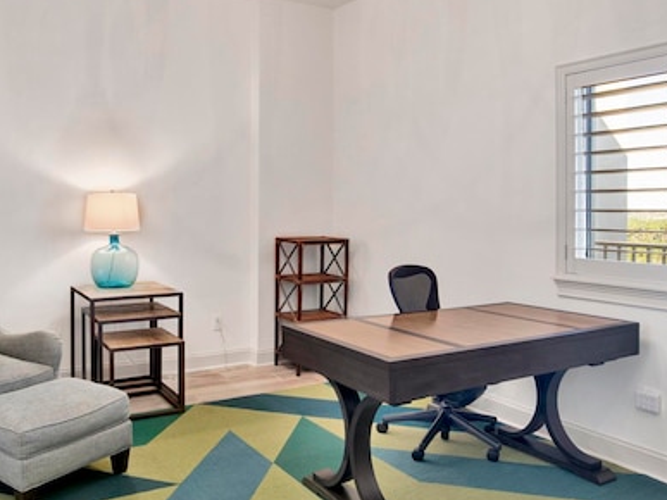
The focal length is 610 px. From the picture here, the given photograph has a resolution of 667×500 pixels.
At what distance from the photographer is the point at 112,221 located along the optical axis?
155 inches

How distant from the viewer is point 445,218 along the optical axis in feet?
14.2

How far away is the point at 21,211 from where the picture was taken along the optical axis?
394 cm

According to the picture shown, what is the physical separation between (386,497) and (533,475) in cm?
80

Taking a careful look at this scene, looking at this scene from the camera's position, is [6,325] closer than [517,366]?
No

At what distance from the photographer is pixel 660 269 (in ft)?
10.5

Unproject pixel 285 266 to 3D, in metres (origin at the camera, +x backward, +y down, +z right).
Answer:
(-5.08, 0.13, -0.41)

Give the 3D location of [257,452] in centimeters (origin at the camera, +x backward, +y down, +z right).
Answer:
(-329, 107, -41)

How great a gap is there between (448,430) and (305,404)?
955mm

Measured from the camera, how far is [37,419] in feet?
8.38

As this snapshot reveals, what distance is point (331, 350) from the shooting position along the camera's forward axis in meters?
2.63

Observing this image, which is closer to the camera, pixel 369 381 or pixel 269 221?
pixel 369 381

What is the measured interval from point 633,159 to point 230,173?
2.82 m

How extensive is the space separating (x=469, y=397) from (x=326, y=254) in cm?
211

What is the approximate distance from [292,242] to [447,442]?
1956 millimetres

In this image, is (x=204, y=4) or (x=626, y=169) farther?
(x=204, y=4)

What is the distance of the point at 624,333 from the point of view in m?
3.23

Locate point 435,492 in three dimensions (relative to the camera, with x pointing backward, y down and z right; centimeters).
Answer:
(-300, 111, 45)

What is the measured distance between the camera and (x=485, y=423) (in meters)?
3.70

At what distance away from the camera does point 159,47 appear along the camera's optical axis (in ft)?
14.5

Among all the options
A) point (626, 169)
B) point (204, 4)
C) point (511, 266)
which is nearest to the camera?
point (626, 169)

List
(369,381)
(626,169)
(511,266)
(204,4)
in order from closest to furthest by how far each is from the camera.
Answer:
(369,381) → (626,169) → (511,266) → (204,4)

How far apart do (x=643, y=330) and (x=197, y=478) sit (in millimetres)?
2312
